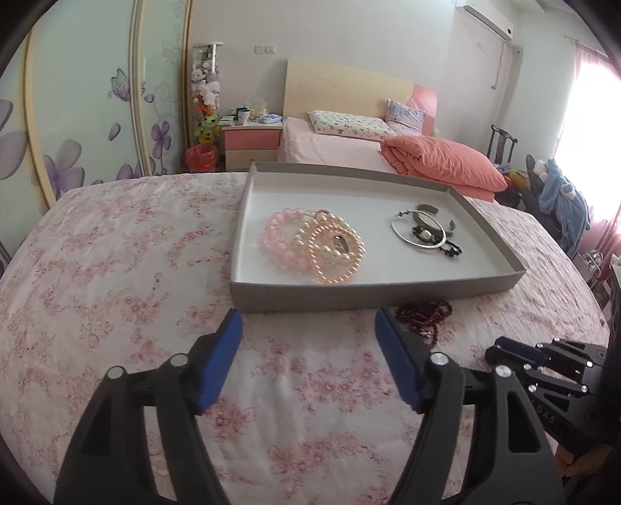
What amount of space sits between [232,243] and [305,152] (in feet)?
3.894

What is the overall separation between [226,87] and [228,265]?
2.112m

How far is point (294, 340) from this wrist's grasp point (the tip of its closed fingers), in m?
0.044

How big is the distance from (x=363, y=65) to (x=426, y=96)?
2.322 feet

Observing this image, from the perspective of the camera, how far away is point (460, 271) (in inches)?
9.38

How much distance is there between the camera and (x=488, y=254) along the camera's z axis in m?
0.268

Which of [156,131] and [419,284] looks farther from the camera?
[156,131]

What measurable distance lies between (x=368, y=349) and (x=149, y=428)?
167mm

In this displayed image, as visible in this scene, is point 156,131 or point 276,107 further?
point 276,107

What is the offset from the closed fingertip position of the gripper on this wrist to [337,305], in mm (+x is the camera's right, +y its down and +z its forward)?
(22, 5, 48)

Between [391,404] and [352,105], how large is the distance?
2225 mm

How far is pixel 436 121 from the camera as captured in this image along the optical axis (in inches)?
79.55

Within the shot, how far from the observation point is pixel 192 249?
215 mm

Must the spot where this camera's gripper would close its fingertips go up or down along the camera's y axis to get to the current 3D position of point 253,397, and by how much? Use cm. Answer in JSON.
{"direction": "down", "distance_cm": 5.7}

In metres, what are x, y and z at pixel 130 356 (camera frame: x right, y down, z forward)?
(-0.132, 0.076, 0.127)

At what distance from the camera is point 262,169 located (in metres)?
0.304

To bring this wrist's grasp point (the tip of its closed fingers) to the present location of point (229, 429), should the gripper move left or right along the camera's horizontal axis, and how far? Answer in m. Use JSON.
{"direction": "left", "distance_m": 0.048}

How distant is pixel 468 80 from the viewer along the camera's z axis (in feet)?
5.451

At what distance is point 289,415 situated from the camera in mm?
123

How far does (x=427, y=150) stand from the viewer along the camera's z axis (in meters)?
1.036

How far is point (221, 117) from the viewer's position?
1717 mm

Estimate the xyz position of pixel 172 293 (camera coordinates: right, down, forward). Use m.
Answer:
(-0.115, 0.034, 0.175)

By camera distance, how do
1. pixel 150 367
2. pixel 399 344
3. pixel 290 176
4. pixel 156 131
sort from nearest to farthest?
1. pixel 399 344
2. pixel 150 367
3. pixel 290 176
4. pixel 156 131

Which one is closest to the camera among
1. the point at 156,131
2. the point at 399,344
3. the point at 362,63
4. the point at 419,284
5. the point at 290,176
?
the point at 399,344

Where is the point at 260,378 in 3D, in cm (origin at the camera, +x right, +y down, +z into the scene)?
(-3.2, 8.2, 13.9)

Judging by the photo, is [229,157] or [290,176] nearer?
[290,176]

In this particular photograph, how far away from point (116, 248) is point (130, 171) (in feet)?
4.084
